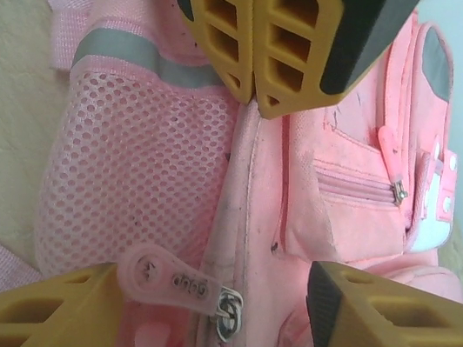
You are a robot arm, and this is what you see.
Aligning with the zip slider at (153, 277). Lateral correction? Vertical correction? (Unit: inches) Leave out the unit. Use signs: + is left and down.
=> [0.7, -0.1]
